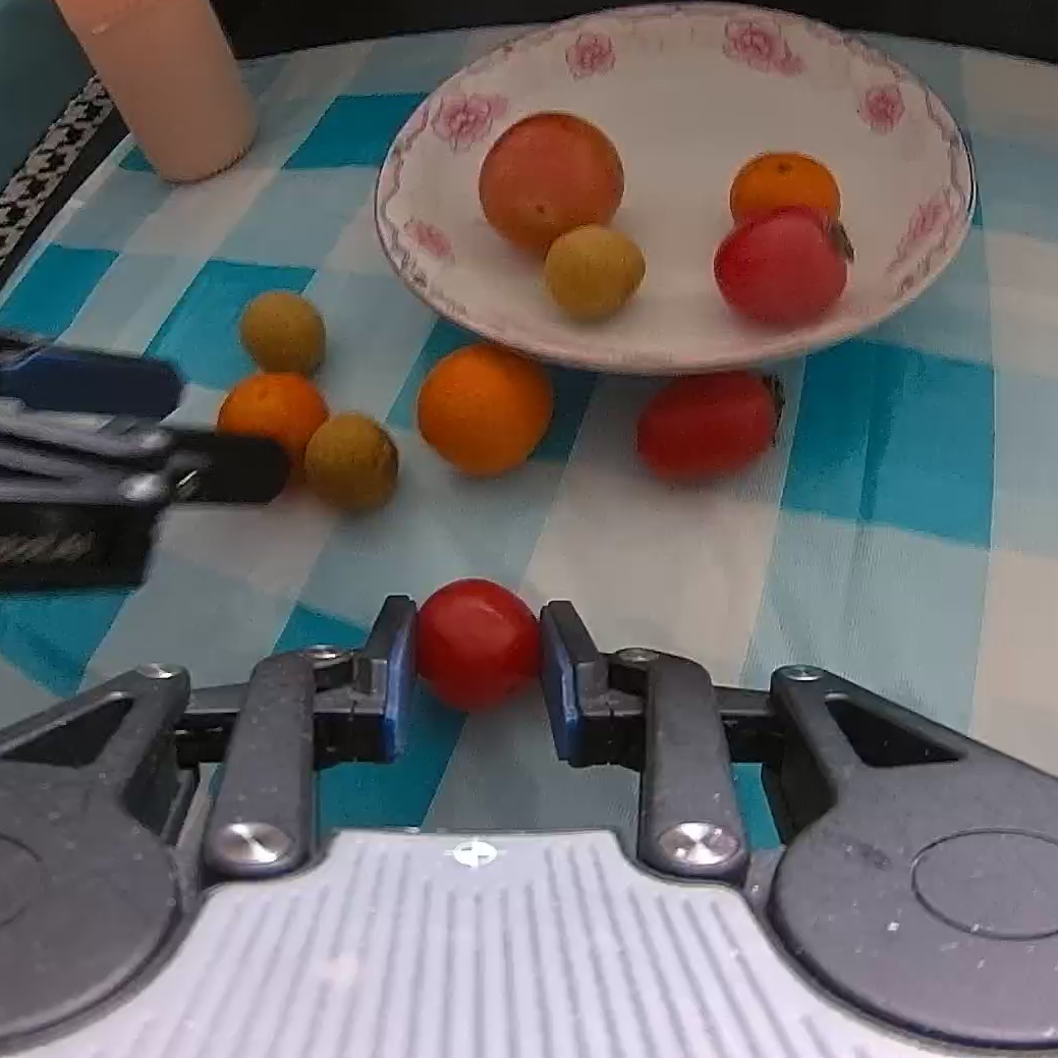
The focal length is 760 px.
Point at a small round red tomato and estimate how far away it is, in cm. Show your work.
Pixel: (476, 643)
Edges: (478, 578), (478, 711)
Apparent span = 711 − 578 = 133 px
Physical span ≈ 2.5 cm
Distance = focal length × physical span ÷ apparent span = 760 × 2.5 ÷ 133 = 14.3 cm
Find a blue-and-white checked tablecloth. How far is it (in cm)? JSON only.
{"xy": [980, 449], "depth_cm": 16.6}
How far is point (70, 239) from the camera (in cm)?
32.8
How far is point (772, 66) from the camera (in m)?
0.243
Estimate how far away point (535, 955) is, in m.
0.046
